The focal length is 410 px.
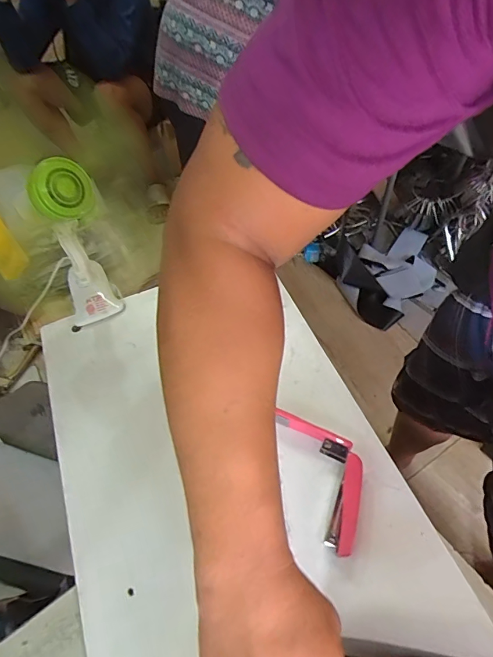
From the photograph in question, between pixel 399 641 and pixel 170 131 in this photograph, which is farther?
pixel 170 131

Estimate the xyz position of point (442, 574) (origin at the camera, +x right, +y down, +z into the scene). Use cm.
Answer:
(21.4, 26.8, 45.0)

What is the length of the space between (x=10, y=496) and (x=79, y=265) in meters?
0.50

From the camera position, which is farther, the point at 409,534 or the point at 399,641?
the point at 409,534

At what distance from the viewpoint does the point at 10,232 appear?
4.948ft

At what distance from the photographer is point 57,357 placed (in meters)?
0.63

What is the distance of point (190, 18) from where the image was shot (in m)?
0.84

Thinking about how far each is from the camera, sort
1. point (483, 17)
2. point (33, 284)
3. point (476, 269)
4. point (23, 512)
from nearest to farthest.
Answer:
point (483, 17) < point (476, 269) < point (23, 512) < point (33, 284)

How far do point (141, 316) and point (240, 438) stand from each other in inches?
17.46

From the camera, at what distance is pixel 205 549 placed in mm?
258

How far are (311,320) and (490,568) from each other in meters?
0.90

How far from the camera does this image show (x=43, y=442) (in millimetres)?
892

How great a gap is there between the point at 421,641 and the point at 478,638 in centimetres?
5.6

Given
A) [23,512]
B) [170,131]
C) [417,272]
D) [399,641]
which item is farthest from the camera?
[170,131]

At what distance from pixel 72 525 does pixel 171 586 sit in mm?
137

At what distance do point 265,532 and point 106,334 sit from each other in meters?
0.48

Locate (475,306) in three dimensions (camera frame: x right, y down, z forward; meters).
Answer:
(0.315, -0.030, 0.568)

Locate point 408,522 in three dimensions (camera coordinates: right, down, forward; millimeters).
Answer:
(188, 224, 476)

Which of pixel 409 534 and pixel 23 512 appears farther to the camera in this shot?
pixel 23 512

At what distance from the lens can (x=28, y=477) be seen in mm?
824

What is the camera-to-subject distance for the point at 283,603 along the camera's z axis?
252 millimetres

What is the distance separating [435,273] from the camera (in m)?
1.67

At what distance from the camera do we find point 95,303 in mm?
671
